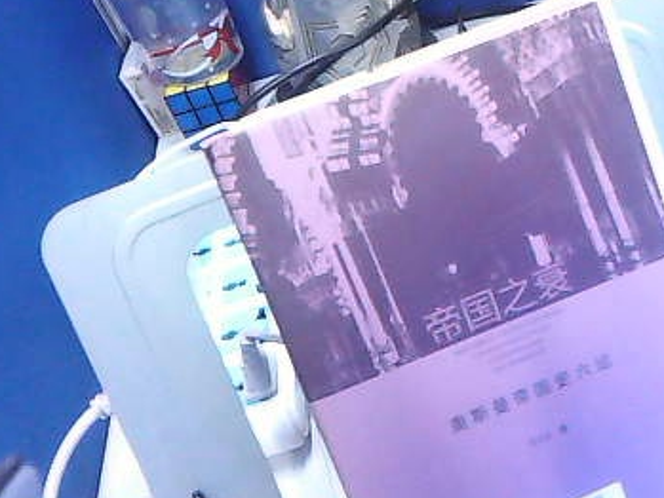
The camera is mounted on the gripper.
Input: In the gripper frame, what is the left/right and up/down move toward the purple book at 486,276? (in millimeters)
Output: right by 22, down by 119
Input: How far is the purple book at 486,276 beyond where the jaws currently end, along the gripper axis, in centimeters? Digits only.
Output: 18.2
